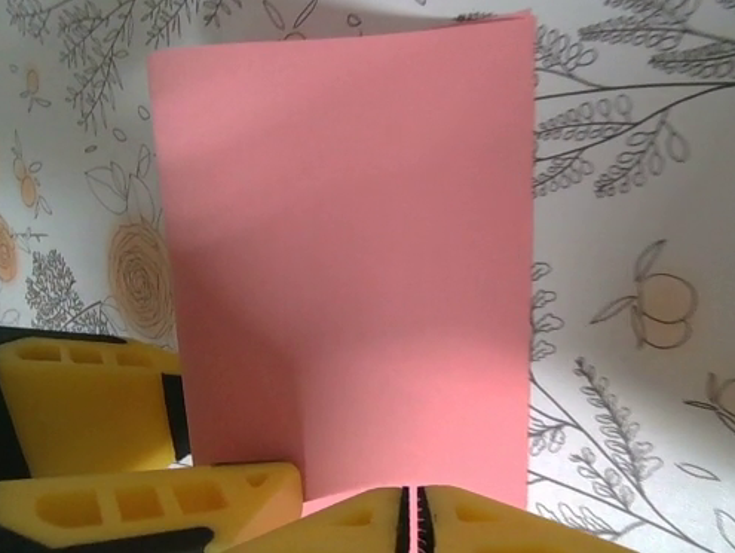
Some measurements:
Camera-to-spot at pixel <238, 182> range? A rough figure will do.
13 cm
Between the spot at pixel <165, 40> and the spot at pixel <572, 34>, which is at greater depth?
The spot at pixel <165, 40>
I'd like to know the distance between the spot at pixel <532, 360> and the spot at pixel <572, 34>. A rough figure will do.
6 cm
Report the depth value at the spot at pixel <254, 237>. A rough figure will do.
13 cm
Can you measure the spot at pixel <581, 437> to the spot at pixel <238, 182>? A rough figure will do.
9 cm
does the spot at pixel <581, 437> sit further than 20 cm away from the lens
Yes or no?
No
